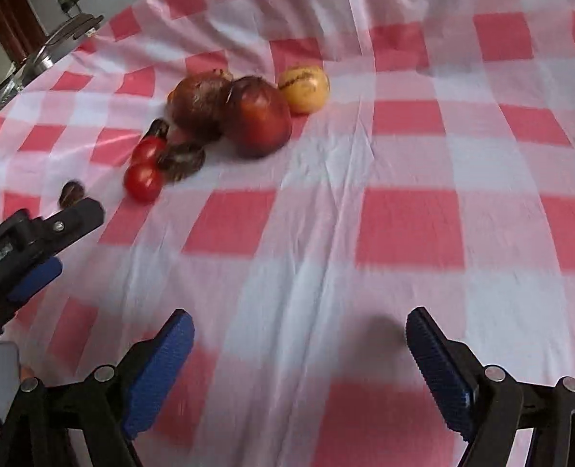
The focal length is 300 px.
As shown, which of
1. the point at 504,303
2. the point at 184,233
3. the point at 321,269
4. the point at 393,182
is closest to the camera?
the point at 504,303

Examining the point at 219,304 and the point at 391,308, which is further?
the point at 219,304

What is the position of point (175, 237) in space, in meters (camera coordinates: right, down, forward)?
(-0.079, 0.003, 0.201)

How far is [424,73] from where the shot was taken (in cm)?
24.1

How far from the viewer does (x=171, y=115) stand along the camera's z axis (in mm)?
252

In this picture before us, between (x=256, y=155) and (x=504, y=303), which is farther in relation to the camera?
(x=256, y=155)

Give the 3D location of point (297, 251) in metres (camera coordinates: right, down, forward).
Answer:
(0.005, 0.010, 0.162)

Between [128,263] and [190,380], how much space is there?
111mm

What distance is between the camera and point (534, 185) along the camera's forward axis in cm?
13.6

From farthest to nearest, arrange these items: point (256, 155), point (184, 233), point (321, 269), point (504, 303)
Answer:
1. point (256, 155)
2. point (184, 233)
3. point (321, 269)
4. point (504, 303)

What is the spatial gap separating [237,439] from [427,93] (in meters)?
0.286

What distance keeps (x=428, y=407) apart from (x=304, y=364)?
5.7cm

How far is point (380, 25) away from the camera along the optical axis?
23.5cm

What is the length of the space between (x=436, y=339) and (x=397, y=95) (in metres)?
0.223

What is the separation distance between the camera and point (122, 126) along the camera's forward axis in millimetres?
322

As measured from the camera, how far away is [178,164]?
224 millimetres

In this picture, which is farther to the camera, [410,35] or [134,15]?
[134,15]

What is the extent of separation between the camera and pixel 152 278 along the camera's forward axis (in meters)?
0.183

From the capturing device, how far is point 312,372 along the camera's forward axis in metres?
0.119

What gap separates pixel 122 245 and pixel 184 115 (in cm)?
12.6

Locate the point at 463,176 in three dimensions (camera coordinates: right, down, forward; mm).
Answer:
(108, -35, 158)

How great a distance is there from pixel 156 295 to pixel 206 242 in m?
0.047

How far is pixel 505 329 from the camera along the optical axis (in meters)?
0.100
